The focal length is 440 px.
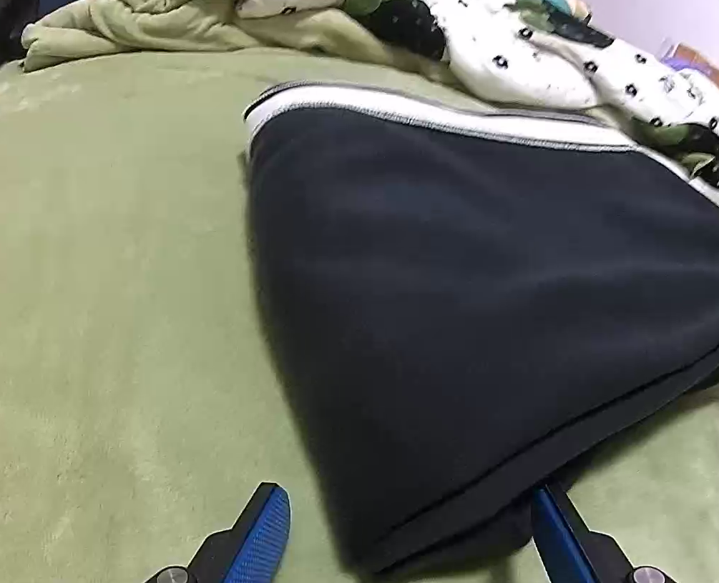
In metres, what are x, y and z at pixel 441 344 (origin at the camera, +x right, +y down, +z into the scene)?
(0.026, 0.017, 0.137)

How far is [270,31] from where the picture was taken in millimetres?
639

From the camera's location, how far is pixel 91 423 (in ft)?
0.416

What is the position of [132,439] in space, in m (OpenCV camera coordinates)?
(-0.077, 0.045, 0.127)

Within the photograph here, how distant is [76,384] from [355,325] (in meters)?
0.107

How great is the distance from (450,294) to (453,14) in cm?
71.7

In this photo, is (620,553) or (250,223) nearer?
(620,553)

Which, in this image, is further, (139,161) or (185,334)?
(139,161)

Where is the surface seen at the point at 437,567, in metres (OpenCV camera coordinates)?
(0.022, 0.083, 0.112)

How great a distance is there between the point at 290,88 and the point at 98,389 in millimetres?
220

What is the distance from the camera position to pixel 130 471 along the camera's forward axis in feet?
0.386

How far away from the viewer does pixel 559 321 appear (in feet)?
0.492

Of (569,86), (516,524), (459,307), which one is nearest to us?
(516,524)

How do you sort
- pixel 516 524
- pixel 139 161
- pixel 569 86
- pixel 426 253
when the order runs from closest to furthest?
pixel 516 524 < pixel 426 253 < pixel 139 161 < pixel 569 86

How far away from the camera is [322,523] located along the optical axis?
118 millimetres

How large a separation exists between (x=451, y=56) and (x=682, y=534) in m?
0.719

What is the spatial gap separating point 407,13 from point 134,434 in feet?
2.401

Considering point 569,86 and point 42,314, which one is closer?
point 42,314

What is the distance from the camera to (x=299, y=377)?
15.1cm

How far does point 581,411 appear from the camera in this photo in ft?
0.408

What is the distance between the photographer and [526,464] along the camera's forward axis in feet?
0.367

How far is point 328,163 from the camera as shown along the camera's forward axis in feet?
0.679

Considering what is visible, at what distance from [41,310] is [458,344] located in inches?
6.95
